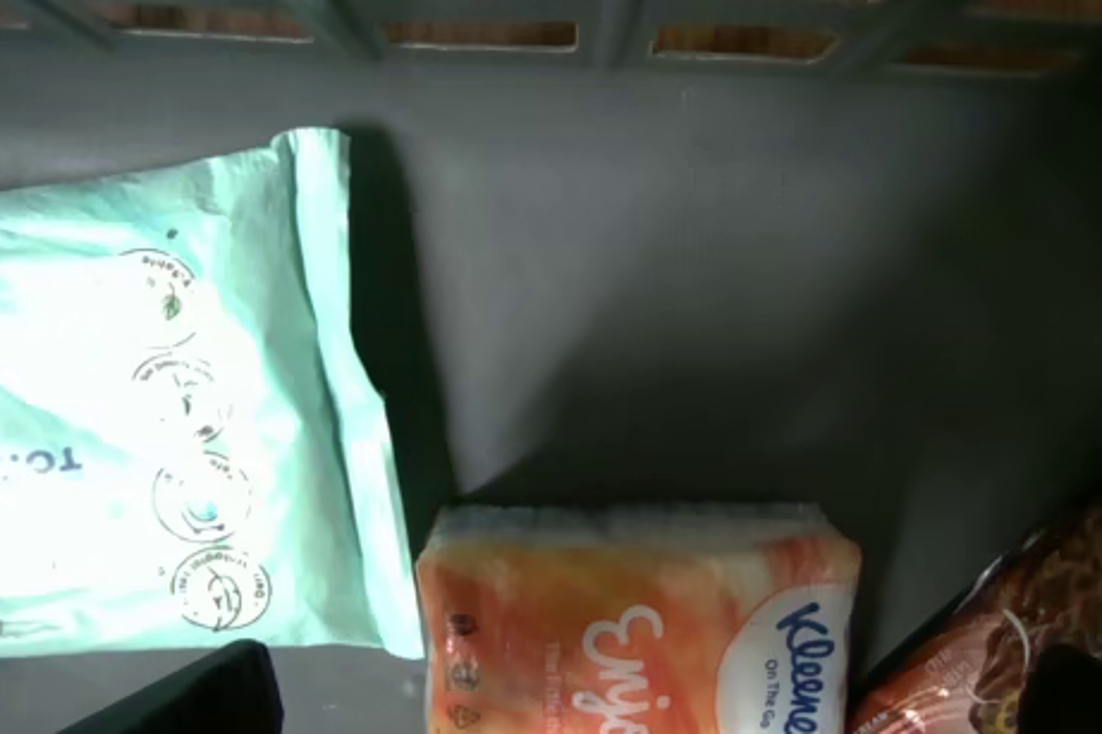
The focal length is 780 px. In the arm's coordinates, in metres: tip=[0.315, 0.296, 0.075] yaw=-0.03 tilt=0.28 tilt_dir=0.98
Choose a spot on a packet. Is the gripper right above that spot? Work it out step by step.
Packet: pixel (634, 627)
Going straight down, the gripper lands at: (611, 591)
Error right in the image ≈ 0.004 m
Error up in the image ≈ -0.006 m
Image right, in the arm's axes = (cos(yaw), sin(yaw)) = (cos(-0.03), sin(-0.03)) = (1.000, -0.030)
Image up, in the arm's axes = (-sin(yaw), cos(yaw)) = (0.030, 1.000)
Move = error right × image right + error up × image up = 0.004 × (1.000, -0.030) + (-0.006) × (0.030, 1.000) = (0.004, -0.006) m
New position = tip + move = (0.315, 0.296) + (0.004, -0.006) = (0.319, 0.290) m
Length of the move = √(0.004² + (-0.006)²) = 0.007 m
Lined up (within 0.02 m)? 0.007 < 0.02, so yes
